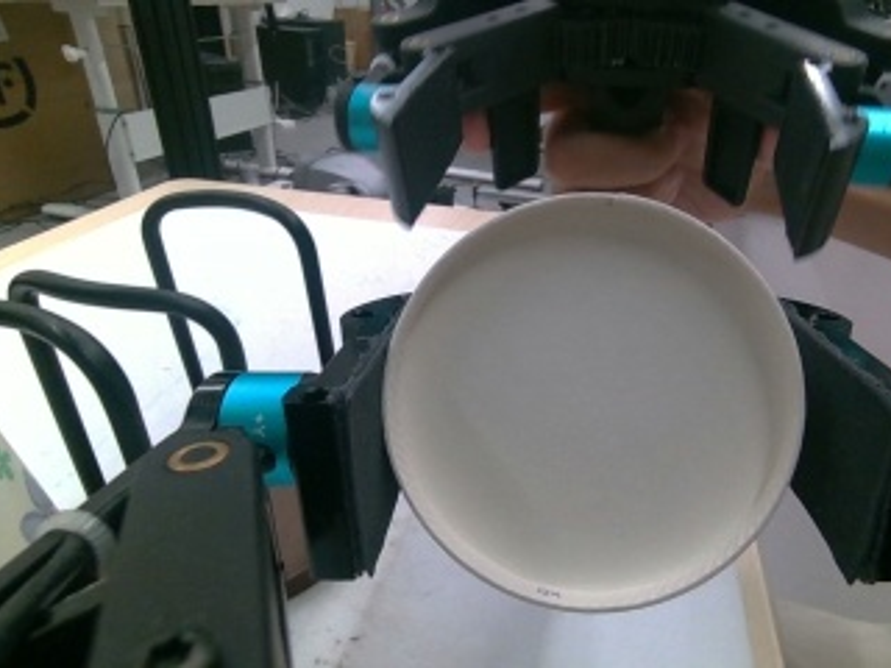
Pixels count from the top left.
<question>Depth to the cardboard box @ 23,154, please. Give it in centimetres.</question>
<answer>206.0</answer>
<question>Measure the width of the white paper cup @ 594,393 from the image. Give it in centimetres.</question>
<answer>5.5</answer>
